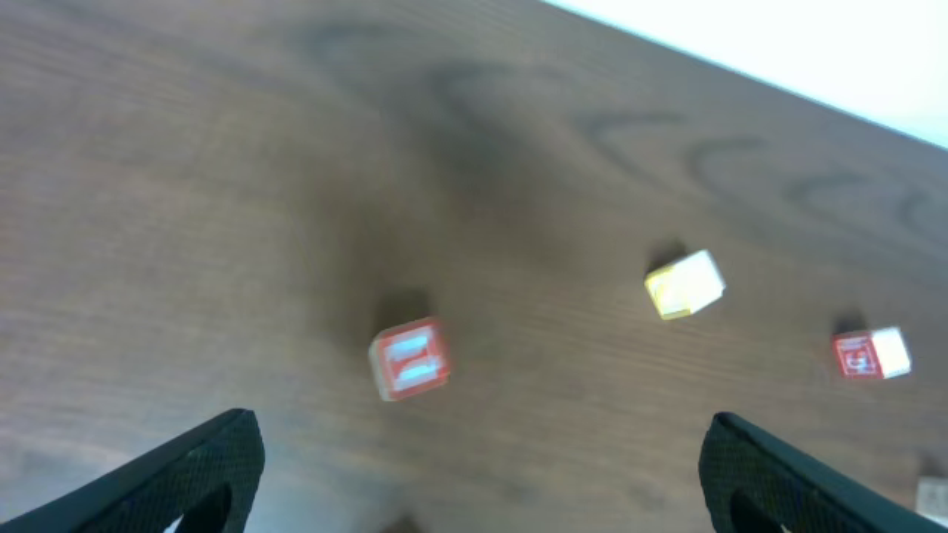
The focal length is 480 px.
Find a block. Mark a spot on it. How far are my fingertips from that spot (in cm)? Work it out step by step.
Where the fingertips would meet: pixel (472, 437), depth ≈ 9.5 cm
Block: pixel (686, 283), depth ≈ 30.3 cm
Forward = object depth − fingertip depth = 30.3 − 9.5 = 20.8 cm
Right of the fingertips ≈ 13.3 cm
Down from the fingertips ≈ -2.3 cm
Straight-line distance = √(forward² + right² + down²) = √(20.8² + 13.3² + (-2.3)²) = 24.8 cm
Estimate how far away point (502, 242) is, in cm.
30.3
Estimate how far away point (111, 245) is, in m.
0.235
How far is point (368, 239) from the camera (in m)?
0.277
